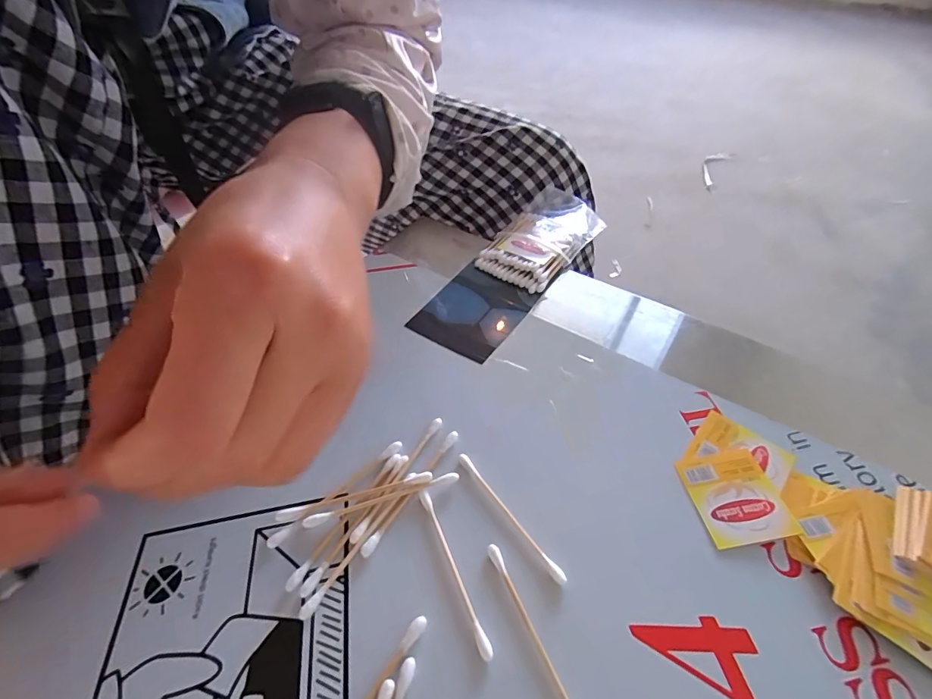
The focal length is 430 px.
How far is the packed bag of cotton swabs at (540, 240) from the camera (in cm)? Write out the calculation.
Opposite edges: (581, 199), (501, 280)
Physical size ≈ 9.0 cm
Size in pixels = √((581 − 501)² + (280 − 199)²) = 114 px
Depth = focal length × physical size ÷ size in pixels = 430 × 9.0 ÷ 114 = 33.9 cm
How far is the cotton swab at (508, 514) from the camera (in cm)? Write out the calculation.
Opposite edges: (459, 455), (565, 583)
Physical size ≈ 7.5 cm
Size in pixels = √((565 − 459)² + (583 − 455)²) = 166 px
Depth = focal length × physical size ÷ size in pixels = 430 × 7.5 ÷ 166 = 19.4 cm
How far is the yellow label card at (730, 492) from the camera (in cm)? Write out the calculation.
Opposite edges: (675, 463), (800, 533)
Physical size ≈ 6.7 cm
Size in pixels = √((800 − 675)² + (533 − 463)²) = 143 px
Depth = focal length × physical size ÷ size in pixels = 430 × 6.7 ÷ 143 = 20.1 cm
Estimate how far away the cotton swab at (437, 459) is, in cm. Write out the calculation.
Opposite edges: (453, 431), (360, 553)
Physical size ≈ 7.3 cm
Size in pixels = √((453 − 360)² + (553 − 431)²) = 153 px
Depth = focal length × physical size ÷ size in pixels = 430 × 7.3 ÷ 153 = 20.5 cm
